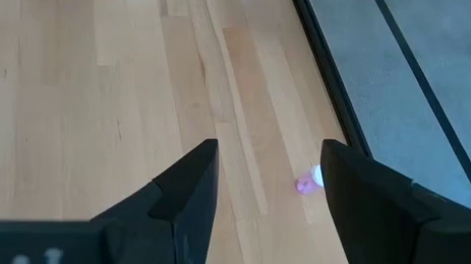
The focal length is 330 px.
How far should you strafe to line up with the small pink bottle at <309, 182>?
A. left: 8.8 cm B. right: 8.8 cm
B.

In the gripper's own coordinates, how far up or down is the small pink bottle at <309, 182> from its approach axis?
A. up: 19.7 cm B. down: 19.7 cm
B.

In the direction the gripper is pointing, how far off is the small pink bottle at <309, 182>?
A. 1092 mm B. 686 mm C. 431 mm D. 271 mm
D.

